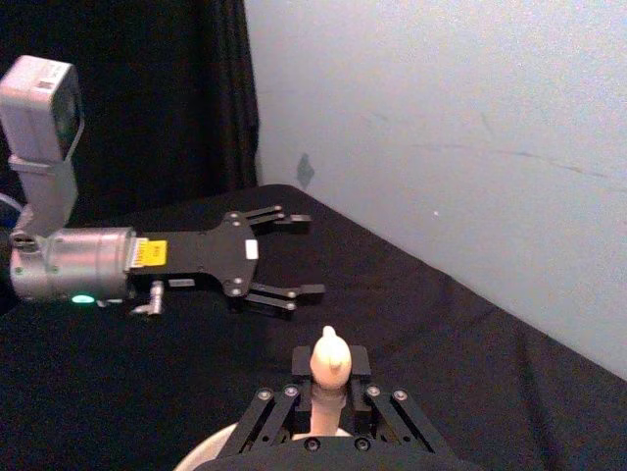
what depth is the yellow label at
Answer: 29.7 cm.
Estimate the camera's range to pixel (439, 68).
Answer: The camera is 44.6 cm from pixel (439, 68).
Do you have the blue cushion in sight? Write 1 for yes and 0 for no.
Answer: 0
